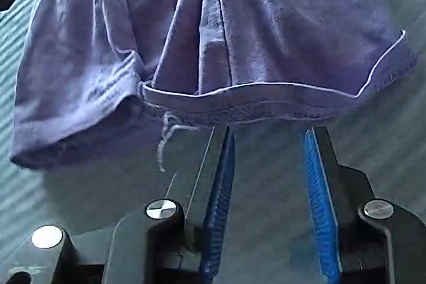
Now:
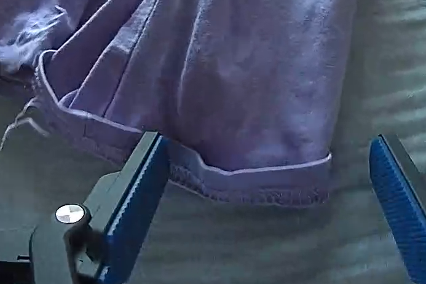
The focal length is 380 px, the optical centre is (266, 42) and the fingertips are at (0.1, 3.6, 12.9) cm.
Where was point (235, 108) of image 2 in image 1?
[328, 35]
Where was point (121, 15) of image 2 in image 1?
[190, 23]
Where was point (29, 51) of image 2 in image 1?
[123, 90]
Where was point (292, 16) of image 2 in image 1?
out of view
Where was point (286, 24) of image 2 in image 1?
out of view
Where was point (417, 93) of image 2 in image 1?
out of view
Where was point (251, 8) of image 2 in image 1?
out of view
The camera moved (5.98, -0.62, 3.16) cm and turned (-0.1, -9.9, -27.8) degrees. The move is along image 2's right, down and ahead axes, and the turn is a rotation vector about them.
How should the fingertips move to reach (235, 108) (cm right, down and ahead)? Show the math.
In image 1: (328, 35)
Lens distortion: small
With the camera's turn undone = (328, 35) rotated by (0.1, 9.9, 27.8) degrees = (391, 81)
Disparity in x = 391 − 235 = 156 px
Pixels from centre = 391 − 266 = 125 px
Depth = (focal length × move right − pixels from centre × move ahead) / disparity = (380 × 5.98 − 125 × 3.16) / 156 = (2272.4 − 395) / 156 = 1877.4 / 156 = 12.0 cm
Right of the camera = (x − centre x) × depth / focal length = (235 − 266) × 12.0 / 380 = -1.0 cm
Down from the camera = (y − centre y) × depth / focal length = (108 − 42) × 12.0 / 380 = 2.1 cm
From the fingertips = (right, down, depth) − fingertips = (-1.0, 2.1, 12.0) − (0.1, 3.6, 12.9) = (-1.1, -1.5, -0.9) cm
Between the fingers? maybe
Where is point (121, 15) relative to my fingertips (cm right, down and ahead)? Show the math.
In image 1: (190, 23)
Lens distortion: small
With the camera's turn undone = (190, 23) rotated by (0.1, 9.9, 27.8) degrees = (272, 5)
Disparity in x = 272 − 121 = 151 px
Pixels from centre = 272 − 266 = 6 px
Depth = (focal length × move right − pixels from centre × move ahead) / disparity = (380 × 5.98 − 6 × 3.16) / 151 = (2272.4 − 18.96) / 151 = 2253.44 / 151 = 14.9 cm
Right of the camera ≈ -6.0 cm
Down from the camera ≈ -1.1 cm
From the fingertips = (right, down, depth) − fingertips = (-6.0, -1.1, 14.9) − (0.1, 3.6, 12.9) = (-6.1, -4.7, 2.0) cm
Between the fingers? no
